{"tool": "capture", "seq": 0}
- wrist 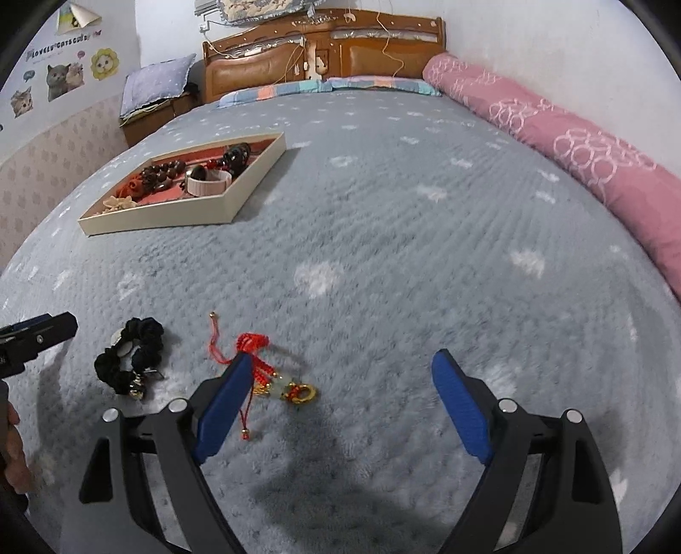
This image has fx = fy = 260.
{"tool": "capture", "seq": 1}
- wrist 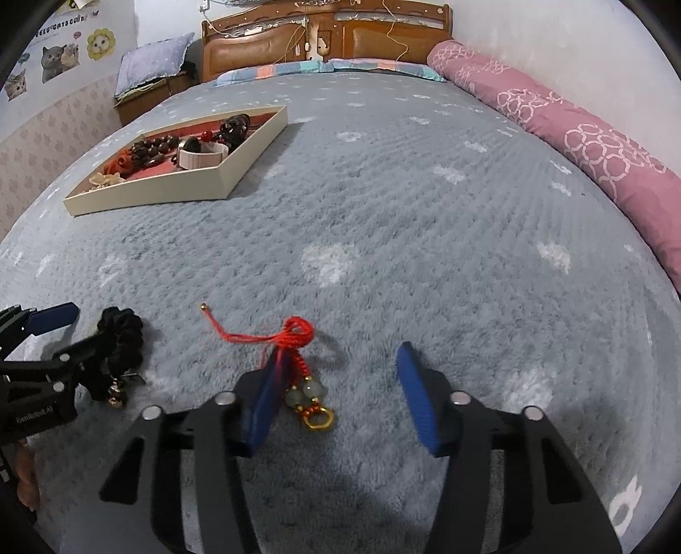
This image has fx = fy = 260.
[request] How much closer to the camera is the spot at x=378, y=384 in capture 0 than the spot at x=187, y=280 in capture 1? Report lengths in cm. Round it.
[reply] 3 cm
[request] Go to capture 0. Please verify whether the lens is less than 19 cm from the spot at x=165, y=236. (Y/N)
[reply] N
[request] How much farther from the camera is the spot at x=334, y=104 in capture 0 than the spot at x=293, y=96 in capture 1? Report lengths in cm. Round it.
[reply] 26 cm
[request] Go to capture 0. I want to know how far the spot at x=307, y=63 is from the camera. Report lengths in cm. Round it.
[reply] 133 cm
